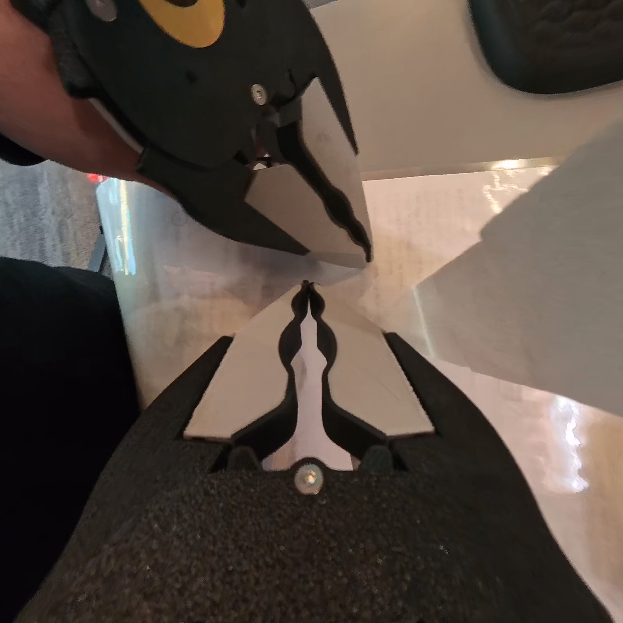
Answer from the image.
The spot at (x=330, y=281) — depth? 18.0 centimeters
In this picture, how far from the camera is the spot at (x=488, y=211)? 17.5 centimeters
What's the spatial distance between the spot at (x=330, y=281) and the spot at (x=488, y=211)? 11.5 centimeters
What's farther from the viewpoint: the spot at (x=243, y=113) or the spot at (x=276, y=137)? The spot at (x=276, y=137)
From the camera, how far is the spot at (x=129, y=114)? 6.9 centimeters
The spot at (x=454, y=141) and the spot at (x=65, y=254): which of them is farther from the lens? The spot at (x=65, y=254)
